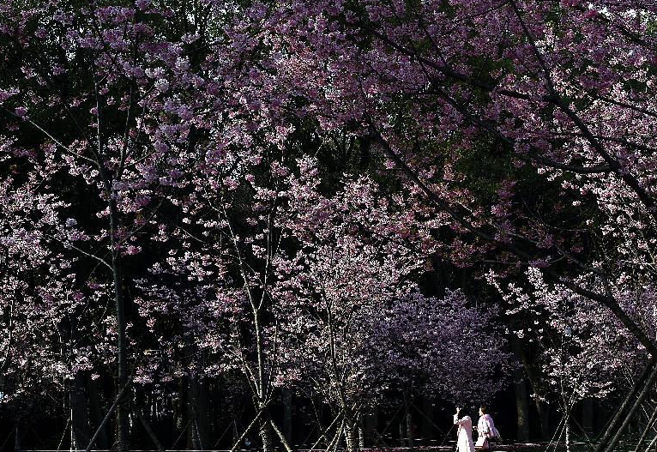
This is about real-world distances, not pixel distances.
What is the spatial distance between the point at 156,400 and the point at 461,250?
44.6 m

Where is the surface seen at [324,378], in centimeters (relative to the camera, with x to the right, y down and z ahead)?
(-10, 379, 2400)

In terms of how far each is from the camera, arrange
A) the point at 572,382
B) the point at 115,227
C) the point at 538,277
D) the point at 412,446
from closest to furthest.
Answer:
the point at 115,227 → the point at 538,277 → the point at 572,382 → the point at 412,446

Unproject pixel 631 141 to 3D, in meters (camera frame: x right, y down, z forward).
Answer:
(3.13, -0.88, 9.96)

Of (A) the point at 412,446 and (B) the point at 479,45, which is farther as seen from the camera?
(A) the point at 412,446

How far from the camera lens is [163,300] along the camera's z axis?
1229 inches

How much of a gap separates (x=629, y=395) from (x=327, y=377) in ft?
55.3

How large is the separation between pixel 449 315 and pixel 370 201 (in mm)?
13429

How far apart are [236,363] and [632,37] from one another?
2039 centimetres

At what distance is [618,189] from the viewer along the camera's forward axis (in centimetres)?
1357

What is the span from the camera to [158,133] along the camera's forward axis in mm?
11223

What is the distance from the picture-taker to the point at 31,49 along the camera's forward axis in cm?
1241

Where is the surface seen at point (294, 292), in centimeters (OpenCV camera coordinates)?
(-88, 172, 2513)

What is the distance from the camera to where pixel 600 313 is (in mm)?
23279

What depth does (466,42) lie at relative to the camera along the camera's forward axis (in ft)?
30.5

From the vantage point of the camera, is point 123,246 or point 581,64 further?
point 123,246

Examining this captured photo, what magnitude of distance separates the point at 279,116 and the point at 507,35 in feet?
8.18

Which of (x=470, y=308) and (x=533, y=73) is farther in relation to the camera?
(x=470, y=308)

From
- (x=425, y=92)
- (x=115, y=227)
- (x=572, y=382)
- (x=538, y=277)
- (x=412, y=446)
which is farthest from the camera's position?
(x=412, y=446)

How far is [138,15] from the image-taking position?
39.6ft

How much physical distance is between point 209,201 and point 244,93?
484 centimetres

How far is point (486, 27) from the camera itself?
903 cm

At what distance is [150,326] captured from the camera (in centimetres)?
2713
